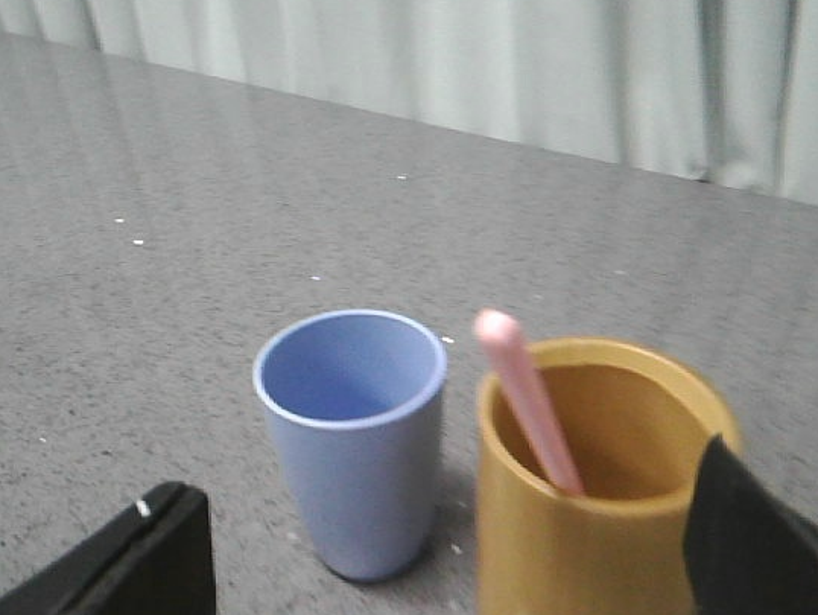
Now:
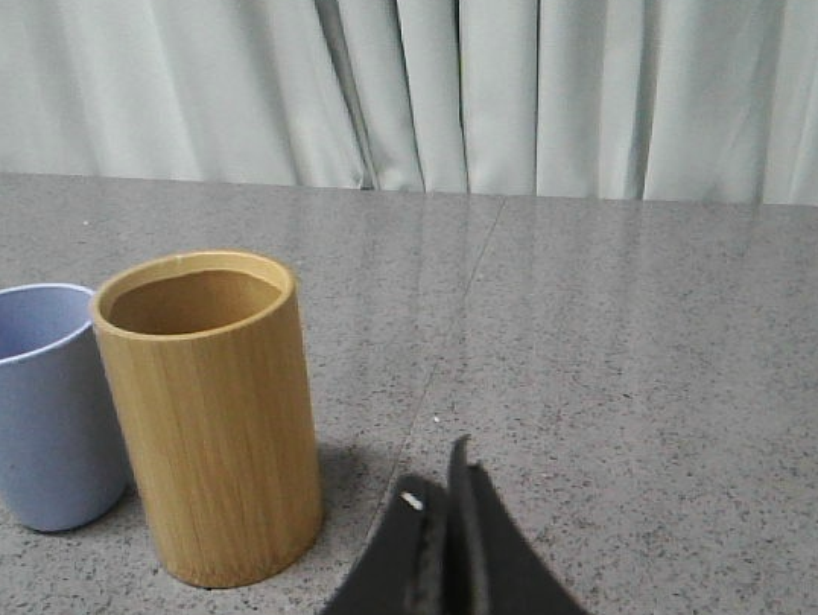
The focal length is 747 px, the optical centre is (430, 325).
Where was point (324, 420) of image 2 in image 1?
hidden
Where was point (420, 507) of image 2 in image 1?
on the gripper
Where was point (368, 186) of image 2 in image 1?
[707, 179]
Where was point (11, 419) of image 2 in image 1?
[338, 479]
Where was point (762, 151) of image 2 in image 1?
out of view
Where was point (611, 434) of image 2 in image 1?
out of view
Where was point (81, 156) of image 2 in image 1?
[403, 97]
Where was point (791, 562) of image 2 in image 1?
out of view
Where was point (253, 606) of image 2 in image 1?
out of view
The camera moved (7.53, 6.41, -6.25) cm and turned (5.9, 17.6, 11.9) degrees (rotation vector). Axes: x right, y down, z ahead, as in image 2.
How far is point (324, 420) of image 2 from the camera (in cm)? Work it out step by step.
In image 1: hidden, so can't triangulate
Estimated depth ≈ 44.3 cm
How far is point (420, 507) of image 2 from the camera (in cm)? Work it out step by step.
In image 1: it moves with the camera, so can't triangulate
Estimated depth ≈ 10.0 cm
